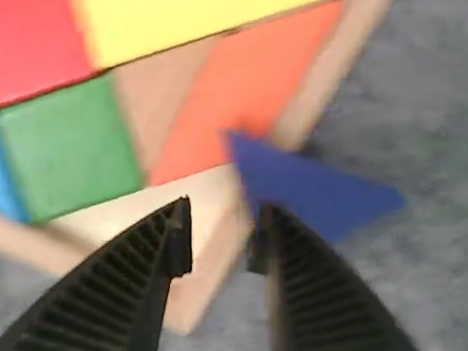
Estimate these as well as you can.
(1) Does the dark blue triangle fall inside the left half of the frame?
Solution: no
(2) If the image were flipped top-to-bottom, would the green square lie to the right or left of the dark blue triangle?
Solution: left
